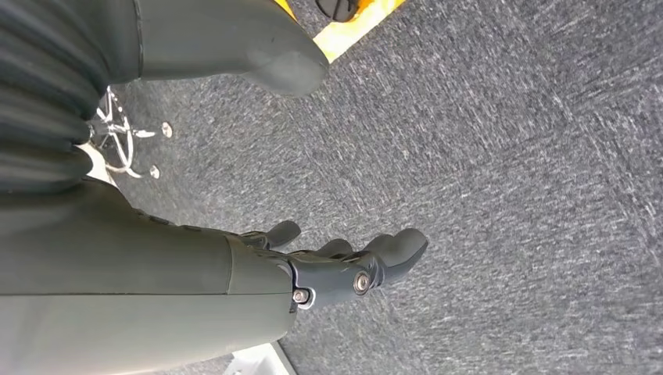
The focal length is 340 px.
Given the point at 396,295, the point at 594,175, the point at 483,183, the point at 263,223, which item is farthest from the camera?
the point at 263,223

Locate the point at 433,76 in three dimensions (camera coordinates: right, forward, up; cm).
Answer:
(18.0, 58.5, 20.1)

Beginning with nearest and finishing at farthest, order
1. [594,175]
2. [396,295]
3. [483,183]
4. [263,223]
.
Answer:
[594,175] → [483,183] → [396,295] → [263,223]

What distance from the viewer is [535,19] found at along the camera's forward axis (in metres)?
0.48

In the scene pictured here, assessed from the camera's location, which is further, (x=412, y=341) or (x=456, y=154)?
(x=412, y=341)

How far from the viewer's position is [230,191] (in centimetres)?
102.2

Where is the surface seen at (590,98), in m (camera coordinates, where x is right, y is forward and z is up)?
(0.375, 0.480, 0.134)

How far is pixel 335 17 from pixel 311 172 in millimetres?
343

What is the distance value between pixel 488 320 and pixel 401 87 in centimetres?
50.9

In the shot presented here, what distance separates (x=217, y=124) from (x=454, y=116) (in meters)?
0.64

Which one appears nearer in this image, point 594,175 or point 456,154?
point 594,175

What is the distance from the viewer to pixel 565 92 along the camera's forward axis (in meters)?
0.49

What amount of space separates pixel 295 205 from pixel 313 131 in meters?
0.22

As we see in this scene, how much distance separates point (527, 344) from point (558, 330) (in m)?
0.07

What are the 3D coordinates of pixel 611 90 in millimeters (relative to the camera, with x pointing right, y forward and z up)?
(391, 463, 142)

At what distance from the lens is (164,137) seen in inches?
43.74

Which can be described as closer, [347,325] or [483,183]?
[483,183]

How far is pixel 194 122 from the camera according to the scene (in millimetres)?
998

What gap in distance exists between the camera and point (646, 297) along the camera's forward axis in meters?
0.53

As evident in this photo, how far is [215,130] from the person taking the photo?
0.96 meters

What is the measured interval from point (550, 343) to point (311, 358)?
0.72 m

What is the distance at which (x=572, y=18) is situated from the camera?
0.46m

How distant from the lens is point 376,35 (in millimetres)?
613
